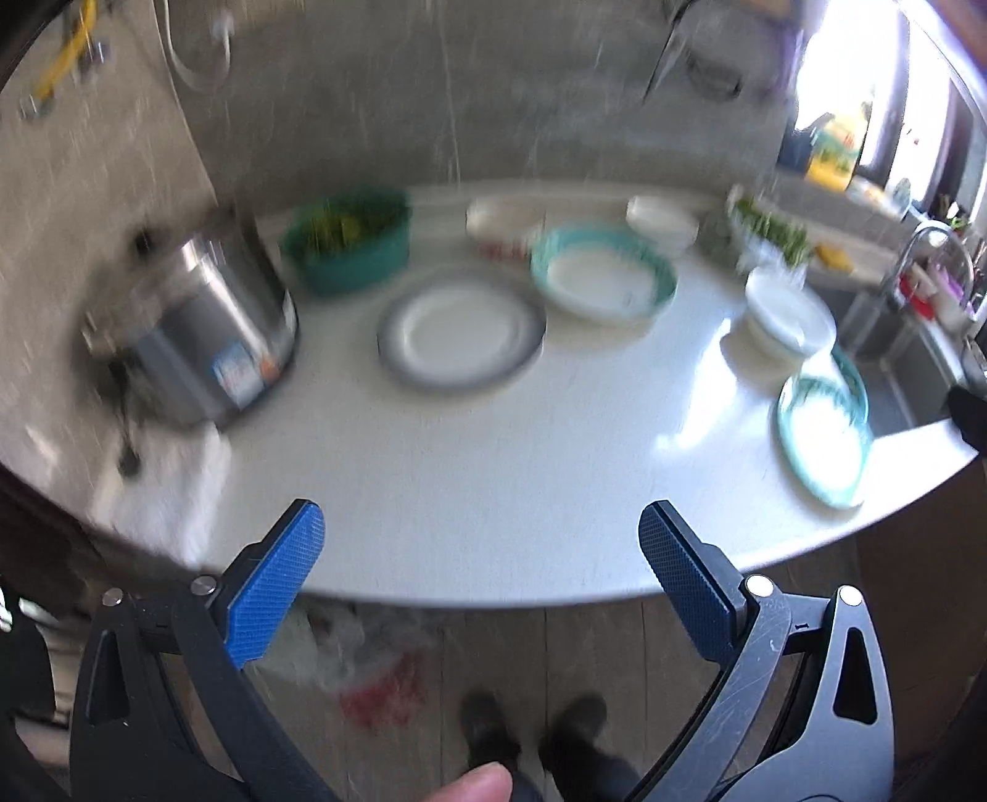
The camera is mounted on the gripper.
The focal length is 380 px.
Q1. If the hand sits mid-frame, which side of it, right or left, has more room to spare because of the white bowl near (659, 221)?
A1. Left.

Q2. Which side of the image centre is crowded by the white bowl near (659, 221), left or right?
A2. Right.

